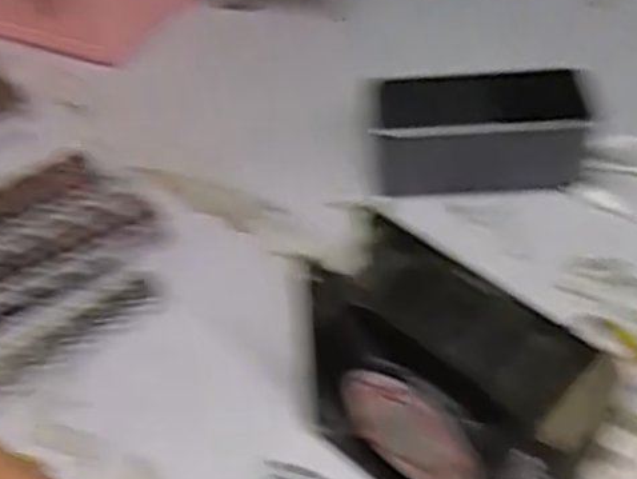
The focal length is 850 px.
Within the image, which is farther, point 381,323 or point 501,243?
point 501,243

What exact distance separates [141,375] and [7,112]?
22.8 cm

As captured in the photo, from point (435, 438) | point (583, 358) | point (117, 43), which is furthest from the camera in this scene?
point (117, 43)

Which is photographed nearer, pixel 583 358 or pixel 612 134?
pixel 583 358

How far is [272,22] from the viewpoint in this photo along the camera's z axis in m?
0.676

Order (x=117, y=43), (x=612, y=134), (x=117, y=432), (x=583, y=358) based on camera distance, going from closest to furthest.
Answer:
(x=583, y=358), (x=117, y=432), (x=612, y=134), (x=117, y=43)

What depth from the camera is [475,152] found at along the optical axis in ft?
1.560

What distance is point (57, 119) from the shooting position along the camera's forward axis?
0.562 meters

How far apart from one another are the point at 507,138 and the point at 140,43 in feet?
1.298

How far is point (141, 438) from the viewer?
39.1cm

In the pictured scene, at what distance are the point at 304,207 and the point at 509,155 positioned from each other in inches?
4.77

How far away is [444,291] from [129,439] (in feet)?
0.592

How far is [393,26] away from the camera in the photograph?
0.708 meters

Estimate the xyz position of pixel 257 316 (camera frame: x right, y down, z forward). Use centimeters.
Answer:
(-3.1, 4.0, 44.0)

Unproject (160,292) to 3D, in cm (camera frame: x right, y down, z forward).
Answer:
(-8.3, 2.8, 45.1)

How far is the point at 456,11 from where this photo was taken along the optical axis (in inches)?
26.32

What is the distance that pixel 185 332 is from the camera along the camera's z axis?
0.438m

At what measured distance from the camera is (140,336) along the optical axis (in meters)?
0.436

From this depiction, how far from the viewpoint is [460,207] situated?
0.496m

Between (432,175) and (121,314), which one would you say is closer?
(121,314)

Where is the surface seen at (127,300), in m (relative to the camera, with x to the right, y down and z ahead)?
(-0.099, 0.032, 0.445)

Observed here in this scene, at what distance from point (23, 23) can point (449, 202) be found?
343 millimetres

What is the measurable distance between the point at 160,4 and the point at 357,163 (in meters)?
0.249
